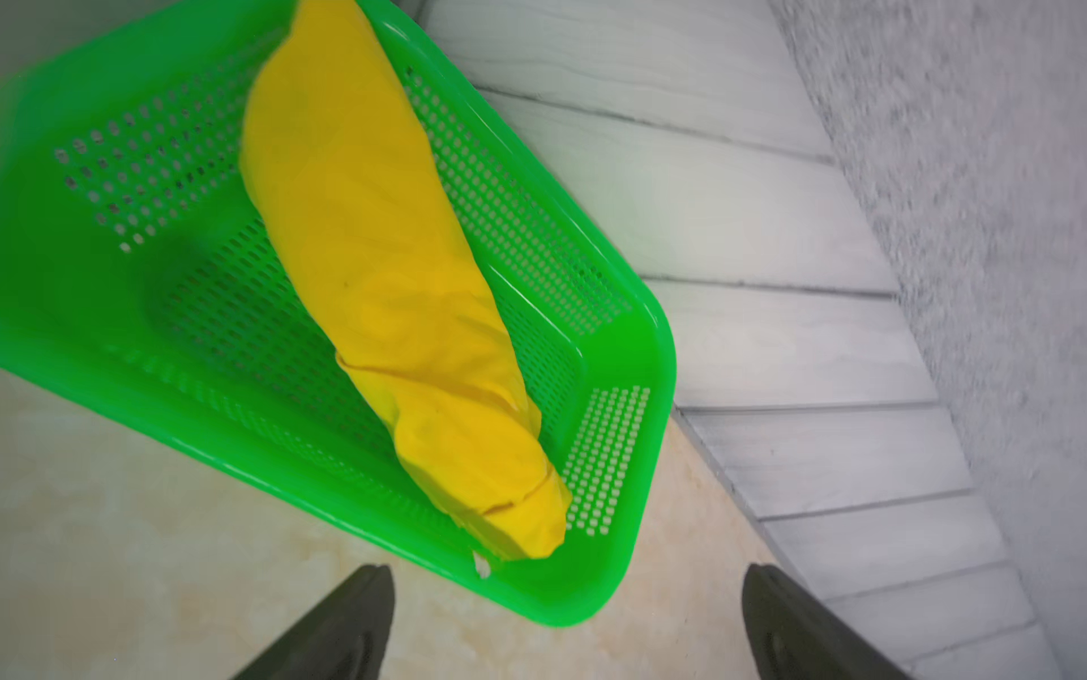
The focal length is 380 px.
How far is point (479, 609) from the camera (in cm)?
31.3
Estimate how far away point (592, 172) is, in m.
0.322
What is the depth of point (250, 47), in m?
0.205
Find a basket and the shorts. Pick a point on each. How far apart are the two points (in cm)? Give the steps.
Basket: pixel (641, 471), depth ≈ 30.9 cm
Shorts: pixel (382, 282), depth ≈ 23.4 cm
Gap across the image ≈ 22.1 cm
Depth gap = 30.9 - 23.4 = 7.5 cm
Straight-line distance = √(gap across the image² + depth gap²) = √(22.1² + 7.5²) = 23.3 cm
